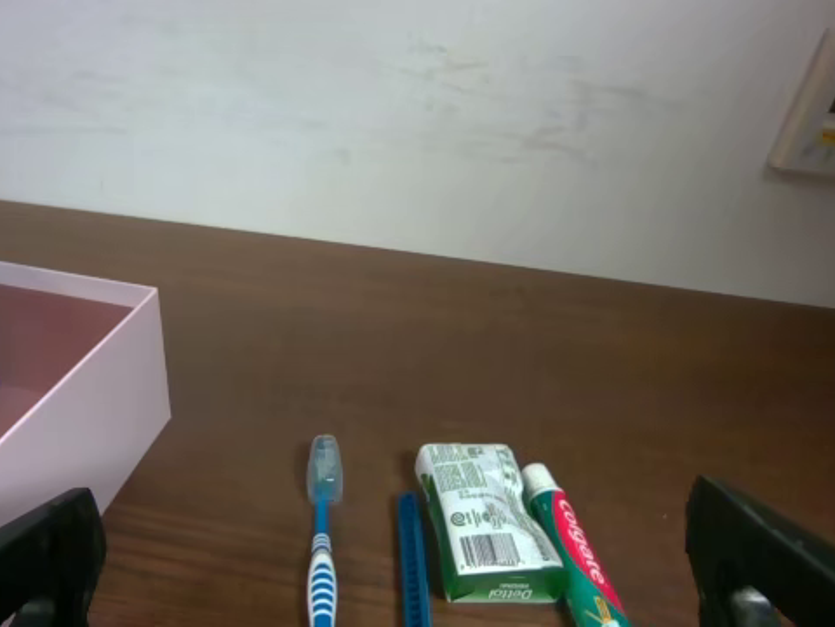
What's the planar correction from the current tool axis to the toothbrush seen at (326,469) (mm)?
Aligning the claw with the toothbrush seen at (326,469) in the gripper frame takes 26 mm to the left and 132 mm down.
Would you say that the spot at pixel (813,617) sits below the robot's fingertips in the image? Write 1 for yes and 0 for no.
1.
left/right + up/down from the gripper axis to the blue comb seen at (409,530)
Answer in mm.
To center the blue comb seen at (409,530) on the tool axis, the gripper moves 18 mm to the right and 151 mm down.
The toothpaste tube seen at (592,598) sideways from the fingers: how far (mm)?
99 mm to the right to line up with the toothpaste tube seen at (592,598).
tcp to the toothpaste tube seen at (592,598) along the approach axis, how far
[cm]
Around 10.6 cm to go.
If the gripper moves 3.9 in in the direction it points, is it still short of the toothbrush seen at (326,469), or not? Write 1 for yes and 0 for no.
1
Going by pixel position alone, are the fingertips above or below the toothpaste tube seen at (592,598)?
In the shot, the fingertips are above the toothpaste tube seen at (592,598).
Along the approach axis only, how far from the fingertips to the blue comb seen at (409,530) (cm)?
14.5 cm or so.
